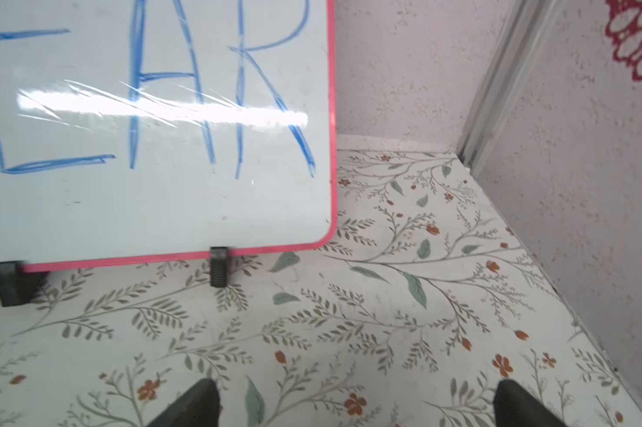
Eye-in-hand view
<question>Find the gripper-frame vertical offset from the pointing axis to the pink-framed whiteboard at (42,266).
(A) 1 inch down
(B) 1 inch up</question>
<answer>A</answer>
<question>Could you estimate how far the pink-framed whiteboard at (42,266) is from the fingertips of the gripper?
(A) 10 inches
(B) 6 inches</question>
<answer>A</answer>
